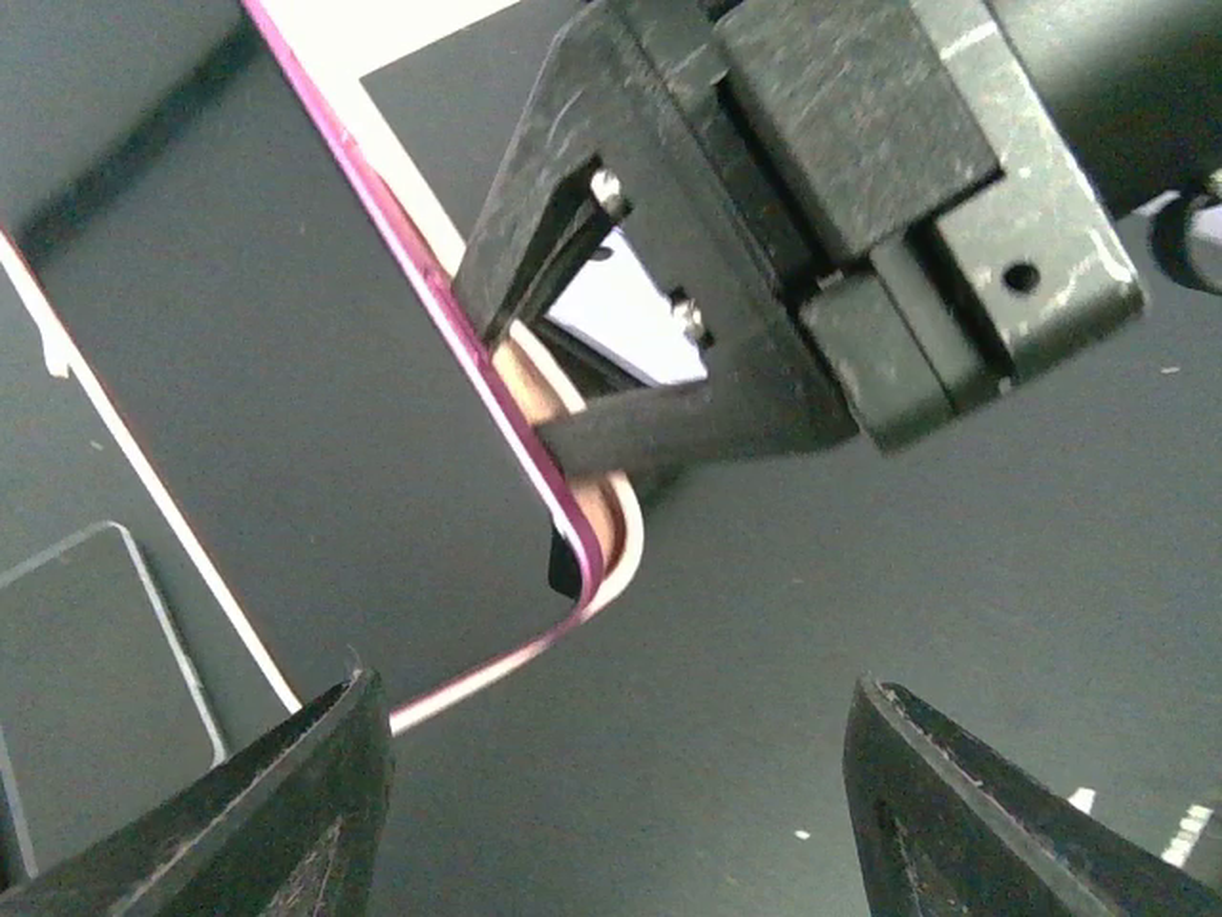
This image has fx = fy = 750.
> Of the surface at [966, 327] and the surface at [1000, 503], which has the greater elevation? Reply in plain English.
Of the surface at [966, 327] and the surface at [1000, 503], the surface at [966, 327] is higher.
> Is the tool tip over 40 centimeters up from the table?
no
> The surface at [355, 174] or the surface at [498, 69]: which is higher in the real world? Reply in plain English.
Of the surface at [355, 174] and the surface at [498, 69], the surface at [355, 174] is higher.
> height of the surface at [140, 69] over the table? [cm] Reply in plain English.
The surface at [140, 69] is 23.1 centimeters above the table.
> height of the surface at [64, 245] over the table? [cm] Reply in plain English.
The surface at [64, 245] is 21.1 centimeters above the table.
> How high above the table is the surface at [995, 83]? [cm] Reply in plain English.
Relative to the table, the height of the surface at [995, 83] is 25.2 centimeters.
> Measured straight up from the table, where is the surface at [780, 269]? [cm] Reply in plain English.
Measured up from the table, the surface at [780, 269] is at 22.6 centimeters.
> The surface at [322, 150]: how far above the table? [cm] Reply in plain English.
Relative to the table, the height of the surface at [322, 150] is 22.3 centimeters.
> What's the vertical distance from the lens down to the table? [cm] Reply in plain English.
The lens's height over the table is 28.8 centimeters.
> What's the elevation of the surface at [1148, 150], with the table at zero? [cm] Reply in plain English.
Measured up from the table, the surface at [1148, 150] is at 23.6 centimeters.
